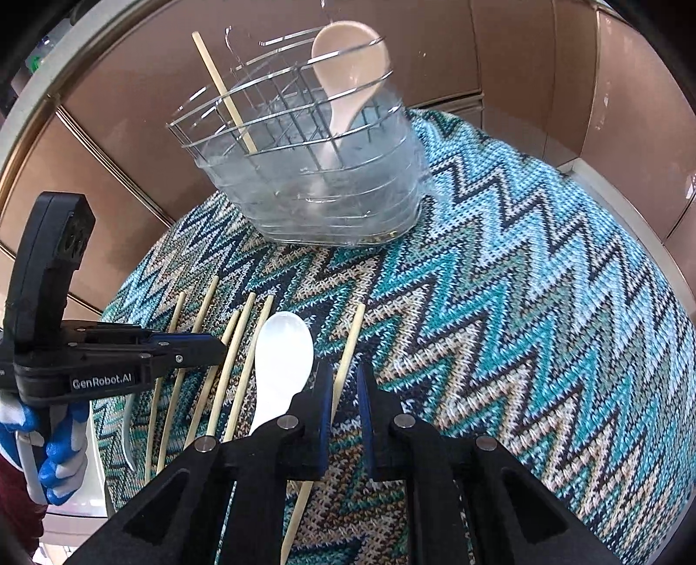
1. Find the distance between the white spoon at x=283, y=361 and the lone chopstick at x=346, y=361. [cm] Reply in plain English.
It comes to 3.8 centimetres.
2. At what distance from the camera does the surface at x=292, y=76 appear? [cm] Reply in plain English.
I'd say 11.0 centimetres.
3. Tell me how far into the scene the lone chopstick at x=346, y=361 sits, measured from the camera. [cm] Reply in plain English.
15.5 centimetres or so.
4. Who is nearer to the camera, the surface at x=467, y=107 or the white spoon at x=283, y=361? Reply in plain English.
That would be the white spoon at x=283, y=361.
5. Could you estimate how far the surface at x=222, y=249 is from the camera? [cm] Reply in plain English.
I'd say 23.6 centimetres.
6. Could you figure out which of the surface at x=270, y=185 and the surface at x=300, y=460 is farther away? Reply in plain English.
My answer is the surface at x=270, y=185.
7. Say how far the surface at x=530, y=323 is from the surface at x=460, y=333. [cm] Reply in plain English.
Best guess: 4.7 centimetres.
